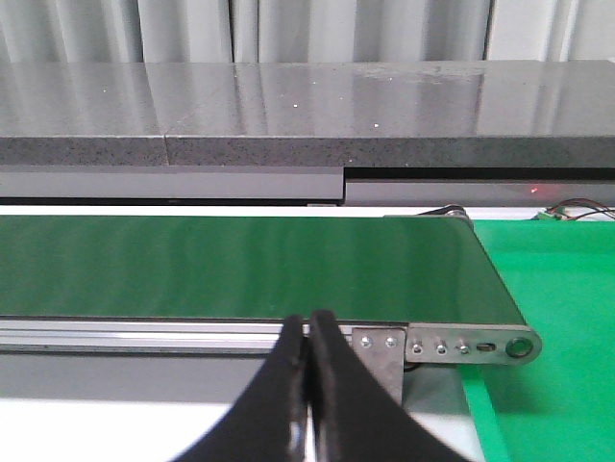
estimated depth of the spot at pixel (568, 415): 31.3 cm
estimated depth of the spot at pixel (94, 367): 36.9 cm
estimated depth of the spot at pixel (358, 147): 57.3 cm
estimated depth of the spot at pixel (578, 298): 42.6 cm
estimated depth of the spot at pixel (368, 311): 30.9 cm
